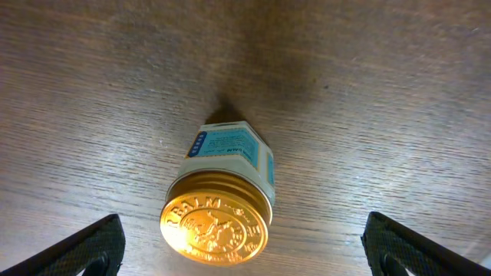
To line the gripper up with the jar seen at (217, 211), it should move 8 mm left and 15 mm up.
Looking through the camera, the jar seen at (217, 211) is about 82 mm away.
